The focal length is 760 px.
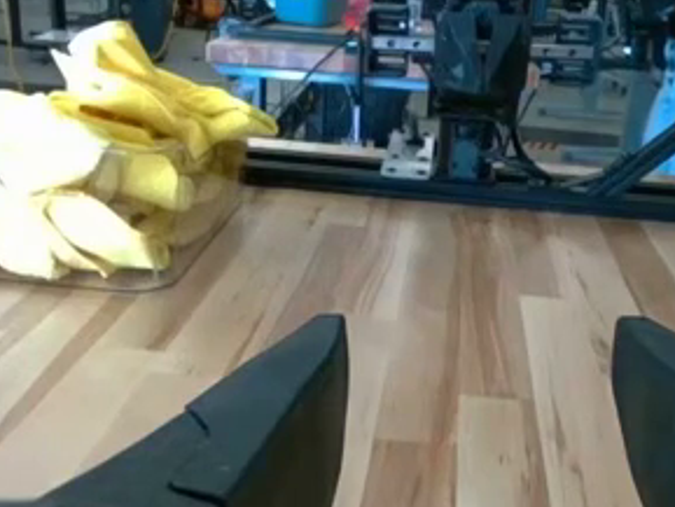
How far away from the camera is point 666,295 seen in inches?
22.18

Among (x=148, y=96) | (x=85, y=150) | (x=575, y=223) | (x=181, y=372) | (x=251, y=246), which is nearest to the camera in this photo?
(x=181, y=372)

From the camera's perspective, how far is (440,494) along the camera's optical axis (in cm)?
35.6

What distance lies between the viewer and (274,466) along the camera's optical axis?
70 mm

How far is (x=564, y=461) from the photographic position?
37.8 cm

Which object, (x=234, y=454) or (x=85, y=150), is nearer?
(x=234, y=454)

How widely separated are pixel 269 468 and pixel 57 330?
1.486 feet

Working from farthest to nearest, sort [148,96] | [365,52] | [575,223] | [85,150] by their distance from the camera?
1. [365,52]
2. [575,223]
3. [148,96]
4. [85,150]

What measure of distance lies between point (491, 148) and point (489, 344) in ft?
1.024

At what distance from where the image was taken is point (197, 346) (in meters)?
0.476

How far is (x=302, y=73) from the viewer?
1852mm

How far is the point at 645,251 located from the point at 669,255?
20mm

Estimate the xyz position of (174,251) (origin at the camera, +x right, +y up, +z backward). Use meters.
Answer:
(-0.125, 0.003, -0.606)

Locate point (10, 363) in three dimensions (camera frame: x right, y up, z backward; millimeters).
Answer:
(-184, -62, -454)

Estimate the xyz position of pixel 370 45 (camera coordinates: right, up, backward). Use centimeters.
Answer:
(8.0, 49.1, -177.1)

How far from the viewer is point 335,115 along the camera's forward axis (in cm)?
201.5

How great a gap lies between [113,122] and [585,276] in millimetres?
376

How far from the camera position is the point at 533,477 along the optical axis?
367mm

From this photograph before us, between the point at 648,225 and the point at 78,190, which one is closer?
the point at 78,190

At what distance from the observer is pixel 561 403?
0.428 meters

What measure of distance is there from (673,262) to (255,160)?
429mm

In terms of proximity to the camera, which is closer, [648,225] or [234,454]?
[234,454]

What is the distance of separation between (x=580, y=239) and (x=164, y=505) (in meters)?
0.655
